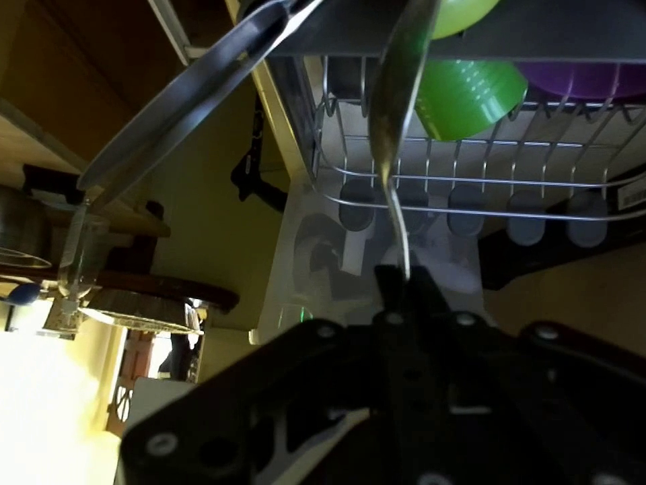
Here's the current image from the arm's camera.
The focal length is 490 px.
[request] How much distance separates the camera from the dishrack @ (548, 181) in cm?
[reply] 53.9 centimetres
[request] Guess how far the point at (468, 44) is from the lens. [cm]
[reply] 23.0 centimetres
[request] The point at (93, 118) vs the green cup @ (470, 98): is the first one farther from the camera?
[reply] yes
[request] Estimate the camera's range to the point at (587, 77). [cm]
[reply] 35.0 centimetres
